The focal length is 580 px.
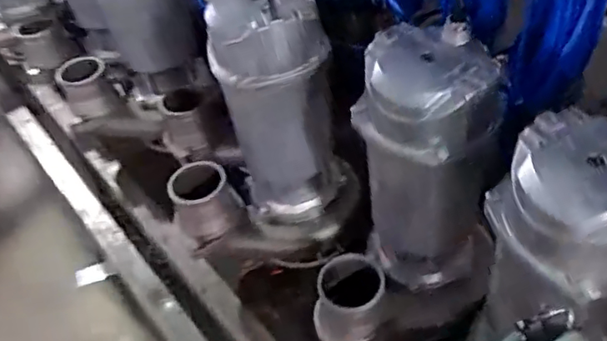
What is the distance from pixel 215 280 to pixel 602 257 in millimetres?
594

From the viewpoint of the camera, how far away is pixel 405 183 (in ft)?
1.921

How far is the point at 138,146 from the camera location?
104.5 cm

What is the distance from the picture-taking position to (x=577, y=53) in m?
0.524

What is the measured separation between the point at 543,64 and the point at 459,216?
6.91 inches

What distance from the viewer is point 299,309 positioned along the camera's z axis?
0.807 meters

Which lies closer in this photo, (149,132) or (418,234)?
(418,234)

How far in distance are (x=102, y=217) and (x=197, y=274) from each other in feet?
0.714

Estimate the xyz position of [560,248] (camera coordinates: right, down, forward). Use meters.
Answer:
(0.184, 0.056, 0.397)

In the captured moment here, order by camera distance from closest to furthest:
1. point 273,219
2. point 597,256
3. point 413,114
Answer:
point 597,256 < point 413,114 < point 273,219

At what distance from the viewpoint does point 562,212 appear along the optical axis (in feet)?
1.300

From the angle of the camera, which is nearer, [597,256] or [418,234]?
[597,256]

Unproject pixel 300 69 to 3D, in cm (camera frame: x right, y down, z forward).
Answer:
(-0.2, -11.1, 63.7)

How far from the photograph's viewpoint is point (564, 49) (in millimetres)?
514

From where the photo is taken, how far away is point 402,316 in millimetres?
694

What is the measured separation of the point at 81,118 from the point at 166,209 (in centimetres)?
21.2

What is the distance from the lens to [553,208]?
398 millimetres

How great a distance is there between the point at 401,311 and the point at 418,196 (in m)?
0.176

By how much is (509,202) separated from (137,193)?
726mm

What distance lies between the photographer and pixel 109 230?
3.187 ft

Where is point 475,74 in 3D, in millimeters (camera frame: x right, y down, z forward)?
(152, -84, 494)

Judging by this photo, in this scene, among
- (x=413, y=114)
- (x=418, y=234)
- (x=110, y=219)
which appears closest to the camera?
(x=413, y=114)

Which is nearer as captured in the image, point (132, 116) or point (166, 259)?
point (166, 259)
